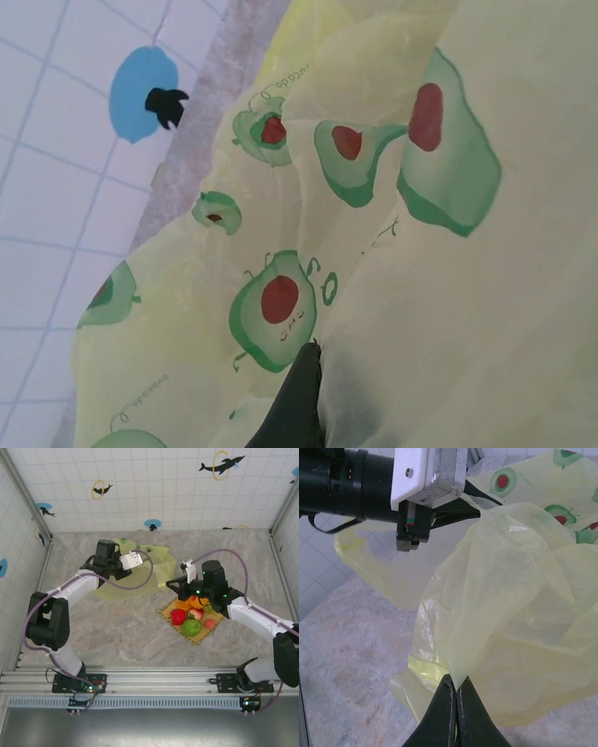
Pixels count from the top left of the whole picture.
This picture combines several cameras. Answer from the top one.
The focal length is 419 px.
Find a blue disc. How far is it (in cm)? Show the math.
Location: (144, 94)
Edges: (121, 137), (159, 49)
Apparent size = sqrt((159 - 121)^2 + (137 - 49)^2) = 96 px
Actual size ≈ 8.9 cm
Depth = focal length * actual size / apparent size = 419 * 8.9 / 96 = 38.8 cm
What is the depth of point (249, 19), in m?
0.366
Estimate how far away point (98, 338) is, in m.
0.211
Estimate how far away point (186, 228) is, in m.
0.246
